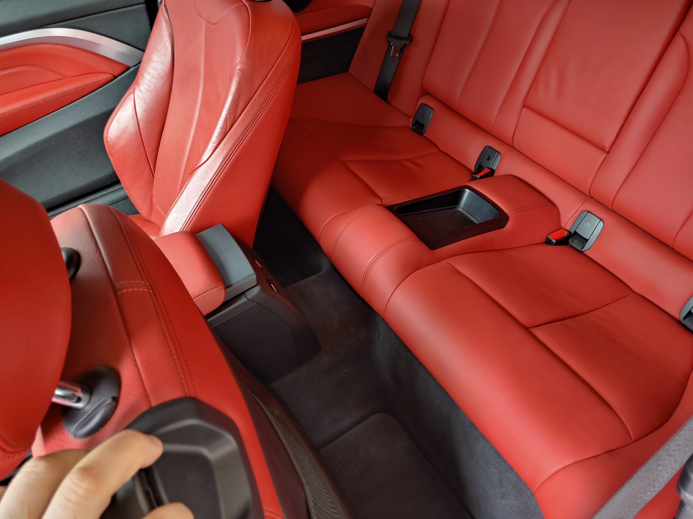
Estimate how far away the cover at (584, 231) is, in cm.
115.8
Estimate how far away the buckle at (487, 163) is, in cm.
135.8
